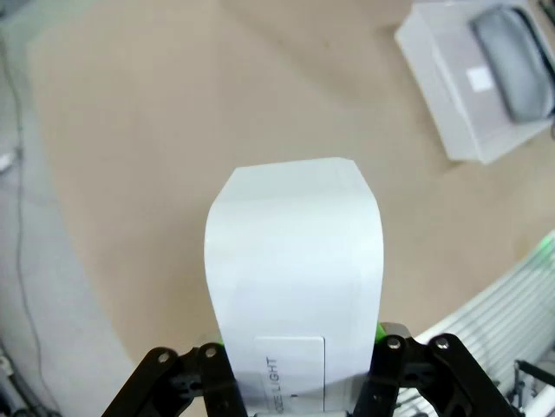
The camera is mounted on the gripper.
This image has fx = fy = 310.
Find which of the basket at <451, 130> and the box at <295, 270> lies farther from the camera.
the basket
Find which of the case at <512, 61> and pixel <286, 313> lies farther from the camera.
the case at <512, 61>
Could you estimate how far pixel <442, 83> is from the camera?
~32.3 cm
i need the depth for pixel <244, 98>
~34.2 cm
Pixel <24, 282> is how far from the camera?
~102.0 cm
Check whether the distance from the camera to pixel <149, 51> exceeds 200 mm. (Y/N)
Y
